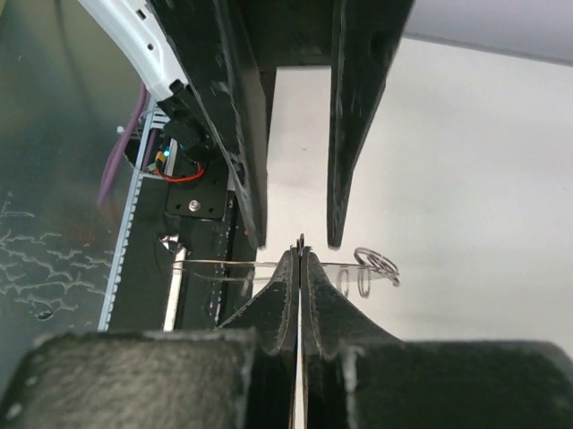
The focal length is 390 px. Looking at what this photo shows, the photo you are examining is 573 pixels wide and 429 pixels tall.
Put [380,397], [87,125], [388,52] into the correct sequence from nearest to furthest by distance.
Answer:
[380,397], [388,52], [87,125]

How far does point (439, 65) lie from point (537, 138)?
19.3cm

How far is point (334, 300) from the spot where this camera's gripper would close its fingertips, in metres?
0.057

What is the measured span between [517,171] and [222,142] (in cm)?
56.7

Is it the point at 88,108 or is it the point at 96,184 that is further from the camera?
the point at 88,108

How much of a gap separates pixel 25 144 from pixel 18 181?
0.051 m

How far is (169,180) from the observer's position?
1.595ft

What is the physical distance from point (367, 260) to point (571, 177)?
36.1cm

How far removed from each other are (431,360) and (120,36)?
1.307ft

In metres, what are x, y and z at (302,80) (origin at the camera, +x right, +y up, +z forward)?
(0.024, 0.199, 0.575)

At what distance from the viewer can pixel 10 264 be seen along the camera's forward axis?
0.444m

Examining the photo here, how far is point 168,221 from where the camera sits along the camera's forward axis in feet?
1.574

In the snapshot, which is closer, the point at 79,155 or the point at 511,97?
the point at 79,155

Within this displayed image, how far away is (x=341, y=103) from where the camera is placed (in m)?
0.119

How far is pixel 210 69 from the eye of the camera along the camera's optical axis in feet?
0.381

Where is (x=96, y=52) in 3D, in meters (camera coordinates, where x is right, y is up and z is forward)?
(-0.266, 0.228, 0.550)

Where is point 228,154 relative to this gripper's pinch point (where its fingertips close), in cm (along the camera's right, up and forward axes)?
(-2.5, 3.8, -1.6)

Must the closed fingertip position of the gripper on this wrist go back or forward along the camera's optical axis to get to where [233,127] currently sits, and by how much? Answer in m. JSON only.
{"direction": "back", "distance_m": 0.022}

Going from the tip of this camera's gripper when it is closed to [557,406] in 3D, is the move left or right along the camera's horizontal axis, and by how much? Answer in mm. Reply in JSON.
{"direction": "right", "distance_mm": 16}

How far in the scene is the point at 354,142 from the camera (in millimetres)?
127

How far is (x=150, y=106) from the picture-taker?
52.9 centimetres

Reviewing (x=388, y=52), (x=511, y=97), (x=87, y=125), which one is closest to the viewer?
(x=388, y=52)

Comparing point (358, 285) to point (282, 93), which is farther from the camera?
point (282, 93)

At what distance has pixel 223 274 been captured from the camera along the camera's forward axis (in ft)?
1.535

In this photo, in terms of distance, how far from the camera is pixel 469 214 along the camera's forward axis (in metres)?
0.528

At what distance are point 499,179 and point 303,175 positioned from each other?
29.2cm

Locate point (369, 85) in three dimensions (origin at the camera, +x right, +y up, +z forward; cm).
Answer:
(2.5, 3.9, 11.5)
